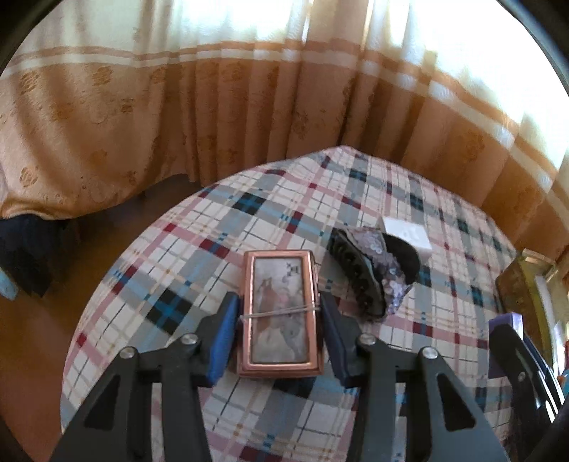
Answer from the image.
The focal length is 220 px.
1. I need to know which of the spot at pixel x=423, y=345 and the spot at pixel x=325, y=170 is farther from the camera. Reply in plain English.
Seen from the camera, of the spot at pixel x=423, y=345 and the spot at pixel x=325, y=170 the further one is the spot at pixel x=325, y=170.
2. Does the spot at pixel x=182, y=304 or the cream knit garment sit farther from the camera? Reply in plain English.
I don't see a cream knit garment.
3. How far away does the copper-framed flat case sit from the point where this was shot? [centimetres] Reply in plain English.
Seen from the camera, the copper-framed flat case lies at a depth of 10.6 cm.
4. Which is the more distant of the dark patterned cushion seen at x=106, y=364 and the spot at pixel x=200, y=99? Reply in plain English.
No dark patterned cushion in view, so I can't say.
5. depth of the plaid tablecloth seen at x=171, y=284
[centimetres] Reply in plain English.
In camera coordinates, the plaid tablecloth seen at x=171, y=284 has a depth of 12.3 cm.
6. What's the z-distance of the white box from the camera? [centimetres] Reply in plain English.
The distance between the lens and the white box is 15.9 cm.
